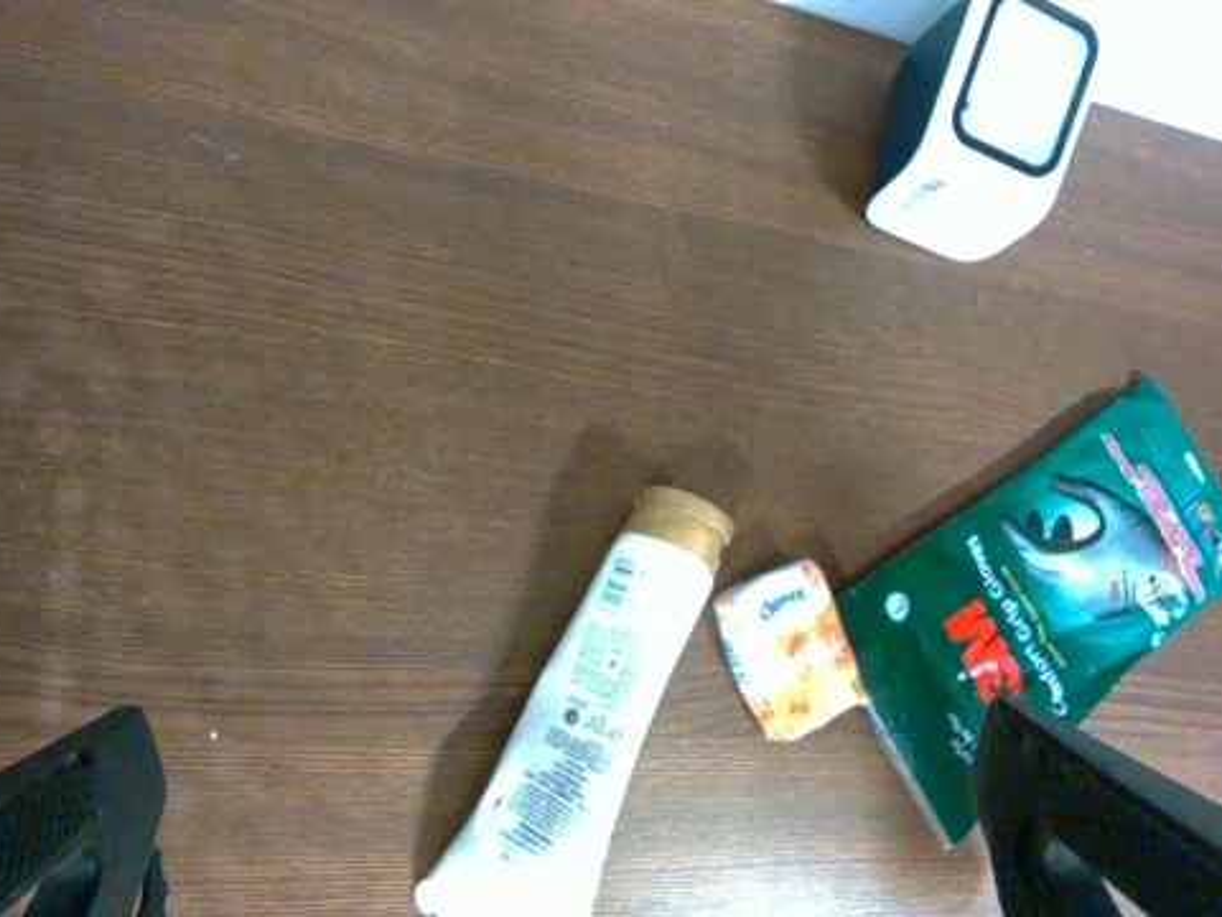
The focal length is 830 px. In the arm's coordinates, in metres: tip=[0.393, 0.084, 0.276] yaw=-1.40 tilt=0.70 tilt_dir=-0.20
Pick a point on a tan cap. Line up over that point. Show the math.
Tan cap: at (675, 518)
Where the gripper would land: (376, 653)
Gap right in the image ≈ 0.125 m
Gap up in the image ≈ 0.061 m
Image right, in the arm's axes = (cos(yaw), sin(yaw)) = (cos(-1.40), sin(-1.40)) = (0.170, -0.985)
Image up, in the arm's axes = (-sin(yaw), cos(yaw)) = (0.985, 0.170)
Move = gap right × image right + gap up × image up = 0.125 × (0.170, -0.985) + 0.061 × (0.985, 0.170) = (0.081, -0.113) m
New position = tip + move = (0.393, 0.084) + (0.081, -0.113) = (0.474, -0.029) m
Length of the move = √(0.081² + (-0.113)²) = 0.139 m
Already lined up (within 0.02 m)? 0.139 ≥ 0.02, so no
